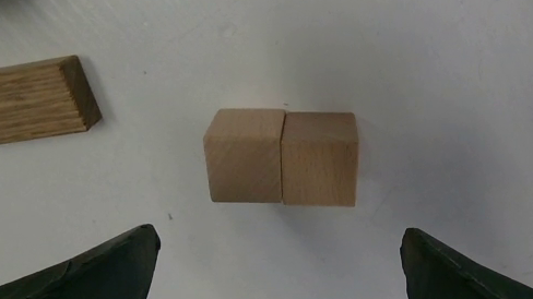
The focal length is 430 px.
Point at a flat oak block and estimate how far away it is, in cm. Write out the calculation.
Position in the image: (16, 100)
Edge pixels: (11, 67), (24, 140)
Size in pixels = sqrt((24 - 11)^2 + (140 - 67)^2) = 74 px
Real size ≈ 3.1 cm
Distance = focal length * real size / size in pixels = 430 * 3.1 / 74 = 18.0 cm
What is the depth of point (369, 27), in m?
0.167
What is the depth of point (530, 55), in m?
0.168
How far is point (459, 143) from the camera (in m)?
0.190
